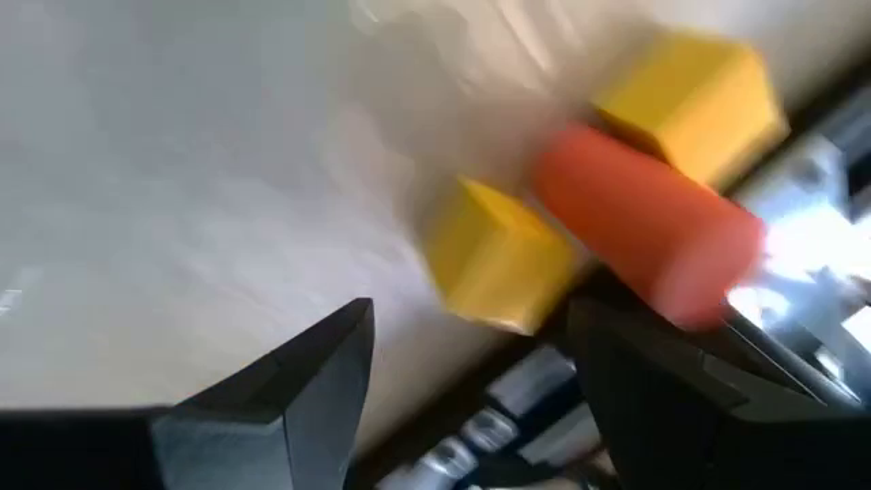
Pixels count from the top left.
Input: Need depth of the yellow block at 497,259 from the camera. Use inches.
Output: 4.8 in
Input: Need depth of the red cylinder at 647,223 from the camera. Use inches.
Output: 4.2 in
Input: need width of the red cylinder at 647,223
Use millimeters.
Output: 30 mm
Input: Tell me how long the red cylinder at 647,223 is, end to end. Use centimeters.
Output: 6.4 cm
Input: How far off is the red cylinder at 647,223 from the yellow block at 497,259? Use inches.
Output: 1.5 in
